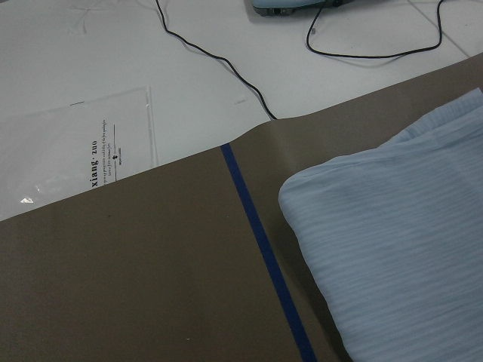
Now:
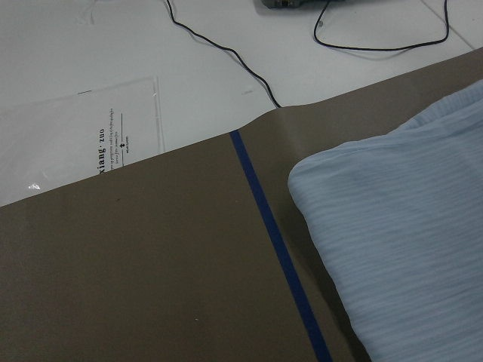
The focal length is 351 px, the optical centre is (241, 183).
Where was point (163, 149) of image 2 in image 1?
[156, 162]
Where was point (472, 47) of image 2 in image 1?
[466, 54]
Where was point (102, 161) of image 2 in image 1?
[95, 173]
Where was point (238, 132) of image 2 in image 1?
[229, 145]
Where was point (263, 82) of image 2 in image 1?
[256, 91]
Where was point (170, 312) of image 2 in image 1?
[161, 332]
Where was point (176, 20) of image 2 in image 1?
[168, 29]
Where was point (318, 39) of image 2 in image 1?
[311, 47]
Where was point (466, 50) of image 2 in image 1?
[460, 57]
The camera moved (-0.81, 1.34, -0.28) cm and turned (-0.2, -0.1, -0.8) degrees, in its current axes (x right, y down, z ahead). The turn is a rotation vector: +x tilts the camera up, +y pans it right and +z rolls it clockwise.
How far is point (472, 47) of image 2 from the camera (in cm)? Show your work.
Match in image 1: (466, 54)
Lens distortion: small
With the camera's turn undone = (466, 54) rotated by (0.2, 0.1, 0.8) degrees = (469, 56)
Shift in y = 56 - 47 = 9 px, too small to triangulate
Depth ≈ 54.5 cm
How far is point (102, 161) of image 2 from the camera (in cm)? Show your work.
Match in image 1: (95, 173)
Lens distortion: small
With the camera's turn undone = (95, 173) rotated by (0.2, 0.1, 0.8) degrees = (96, 170)
Shift in y = 170 - 161 = 9 px, too small to triangulate
Depth ≈ 51.4 cm
